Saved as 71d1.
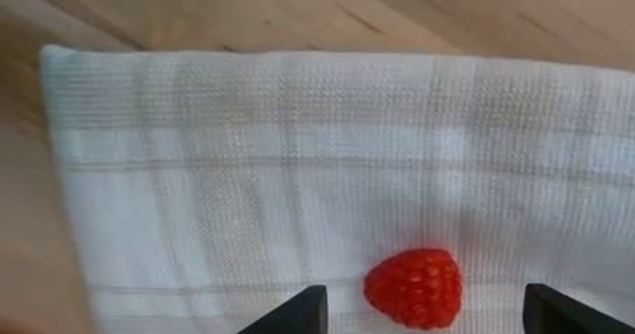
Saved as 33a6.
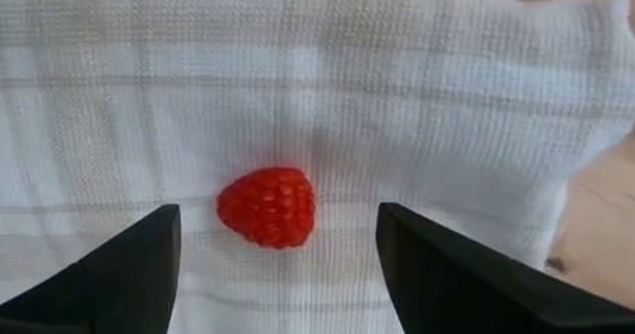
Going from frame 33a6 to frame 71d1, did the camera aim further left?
yes
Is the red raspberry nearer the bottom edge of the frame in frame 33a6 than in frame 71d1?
no
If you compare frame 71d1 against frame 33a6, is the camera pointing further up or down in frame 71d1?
up
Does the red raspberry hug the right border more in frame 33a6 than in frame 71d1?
no
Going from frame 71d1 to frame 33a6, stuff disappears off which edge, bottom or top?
top
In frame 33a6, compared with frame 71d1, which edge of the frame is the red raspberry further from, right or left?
right
